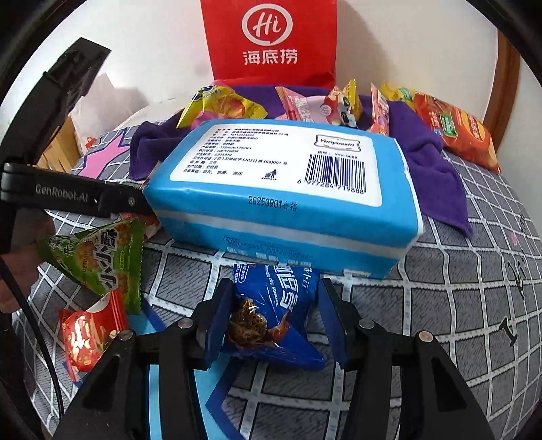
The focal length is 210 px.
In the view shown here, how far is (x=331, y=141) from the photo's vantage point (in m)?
0.114

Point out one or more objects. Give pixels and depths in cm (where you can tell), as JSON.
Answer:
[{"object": "red paper bag", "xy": [271, 40]}, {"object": "orange chip bag", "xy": [454, 132]}, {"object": "green snack packet", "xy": [98, 260], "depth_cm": 9.8}, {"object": "blue chocolate-chip cookie packet", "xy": [274, 301], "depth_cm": 10.0}, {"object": "big blue tissue pack", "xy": [284, 189], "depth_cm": 9.3}]

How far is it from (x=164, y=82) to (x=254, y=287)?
0.595 metres

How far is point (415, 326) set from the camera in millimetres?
99

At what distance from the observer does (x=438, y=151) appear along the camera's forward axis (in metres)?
0.164

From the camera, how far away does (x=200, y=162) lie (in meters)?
0.110

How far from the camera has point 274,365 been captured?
0.094 metres

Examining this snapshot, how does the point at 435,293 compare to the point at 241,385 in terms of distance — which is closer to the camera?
the point at 241,385

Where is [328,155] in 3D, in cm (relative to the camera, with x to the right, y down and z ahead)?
(2.9, -4.0, 10.5)

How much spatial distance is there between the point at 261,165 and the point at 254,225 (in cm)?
3.1

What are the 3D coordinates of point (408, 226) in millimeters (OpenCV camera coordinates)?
(61, -2, 81)

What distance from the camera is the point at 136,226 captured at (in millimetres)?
135

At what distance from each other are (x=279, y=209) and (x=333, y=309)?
51 mm

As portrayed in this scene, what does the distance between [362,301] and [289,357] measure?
5.5cm

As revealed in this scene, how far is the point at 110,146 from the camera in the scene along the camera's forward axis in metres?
0.282

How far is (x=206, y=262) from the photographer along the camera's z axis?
0.132 m

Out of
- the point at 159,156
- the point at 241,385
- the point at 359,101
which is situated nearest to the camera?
the point at 241,385

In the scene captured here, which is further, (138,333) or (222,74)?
(222,74)
